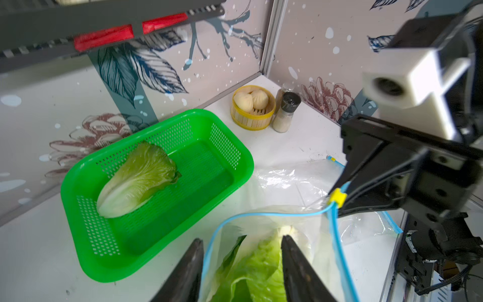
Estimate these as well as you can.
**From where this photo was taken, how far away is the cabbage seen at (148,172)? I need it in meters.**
0.387 meters.

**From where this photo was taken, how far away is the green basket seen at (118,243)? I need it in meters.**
0.369 meters.

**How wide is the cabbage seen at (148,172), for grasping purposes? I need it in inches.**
3.8 inches.

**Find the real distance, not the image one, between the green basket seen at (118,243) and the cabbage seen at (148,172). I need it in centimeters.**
15.5 centimeters.

